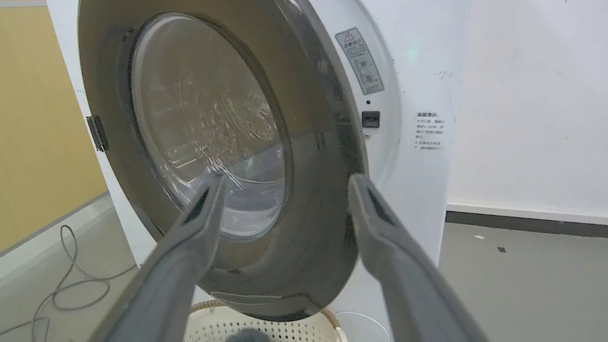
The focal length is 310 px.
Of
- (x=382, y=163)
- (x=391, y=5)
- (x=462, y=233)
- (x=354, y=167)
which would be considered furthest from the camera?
(x=462, y=233)

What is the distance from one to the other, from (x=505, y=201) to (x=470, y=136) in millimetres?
221

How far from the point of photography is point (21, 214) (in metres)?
0.90

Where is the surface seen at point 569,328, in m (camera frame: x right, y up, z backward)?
(0.541, -0.321, -0.638)

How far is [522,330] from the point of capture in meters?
0.65

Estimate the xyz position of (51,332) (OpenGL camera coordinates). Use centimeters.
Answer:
(-61.1, -39.5, -68.7)

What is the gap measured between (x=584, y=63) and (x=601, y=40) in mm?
54

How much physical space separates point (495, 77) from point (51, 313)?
4.198ft

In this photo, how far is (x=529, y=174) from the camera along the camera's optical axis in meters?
0.84

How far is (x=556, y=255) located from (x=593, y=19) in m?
0.57

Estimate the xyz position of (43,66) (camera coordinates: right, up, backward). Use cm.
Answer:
(-85.1, 34.2, -92.1)

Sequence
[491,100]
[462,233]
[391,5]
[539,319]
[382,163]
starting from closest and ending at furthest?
[391,5] < [382,163] < [539,319] < [491,100] < [462,233]

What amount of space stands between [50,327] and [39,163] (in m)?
0.54

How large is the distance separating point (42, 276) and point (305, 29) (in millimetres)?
1123

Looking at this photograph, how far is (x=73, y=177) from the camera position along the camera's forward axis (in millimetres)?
1044

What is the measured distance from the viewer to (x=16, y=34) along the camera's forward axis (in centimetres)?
84.1

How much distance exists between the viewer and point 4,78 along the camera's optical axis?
2.699ft

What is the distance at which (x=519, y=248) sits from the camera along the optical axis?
2.825ft

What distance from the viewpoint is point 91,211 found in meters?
1.12

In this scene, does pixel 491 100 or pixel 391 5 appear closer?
pixel 391 5

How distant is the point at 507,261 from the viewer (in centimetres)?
81.8

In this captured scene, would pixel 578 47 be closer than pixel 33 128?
Yes

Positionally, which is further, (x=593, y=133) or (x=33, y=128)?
(x=33, y=128)
